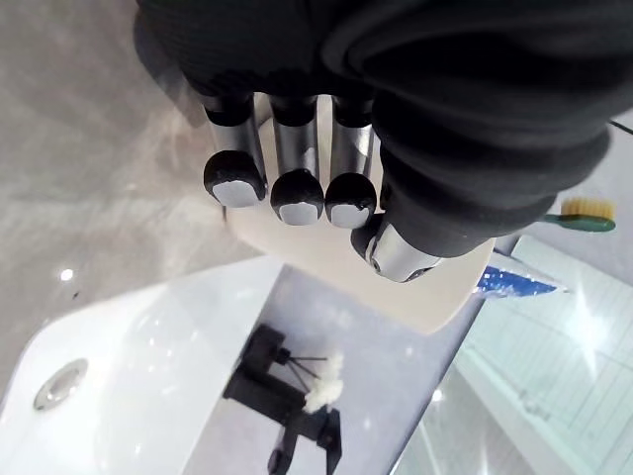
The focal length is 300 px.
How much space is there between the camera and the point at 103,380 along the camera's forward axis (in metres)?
0.34

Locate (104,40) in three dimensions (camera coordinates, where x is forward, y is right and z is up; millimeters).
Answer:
(111, -83, 78)

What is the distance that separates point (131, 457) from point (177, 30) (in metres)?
0.48

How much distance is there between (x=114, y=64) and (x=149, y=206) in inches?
3.76

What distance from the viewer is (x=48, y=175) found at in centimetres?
13.5

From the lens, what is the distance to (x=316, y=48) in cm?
6.9

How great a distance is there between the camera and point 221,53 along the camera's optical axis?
0.07m

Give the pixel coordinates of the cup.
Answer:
(427, 294)

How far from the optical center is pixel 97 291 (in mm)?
228

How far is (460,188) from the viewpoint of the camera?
0.06 metres

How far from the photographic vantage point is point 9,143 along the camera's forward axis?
0.378 feet

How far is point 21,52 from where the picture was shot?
0.315ft

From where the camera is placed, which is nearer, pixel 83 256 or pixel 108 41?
pixel 108 41

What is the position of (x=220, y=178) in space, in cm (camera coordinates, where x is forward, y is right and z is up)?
(10.0, -3.6, 2.3)

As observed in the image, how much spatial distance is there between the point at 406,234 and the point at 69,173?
0.520ft

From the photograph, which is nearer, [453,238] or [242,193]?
[453,238]

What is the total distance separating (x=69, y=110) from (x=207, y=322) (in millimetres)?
281

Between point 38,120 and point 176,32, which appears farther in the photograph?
point 38,120
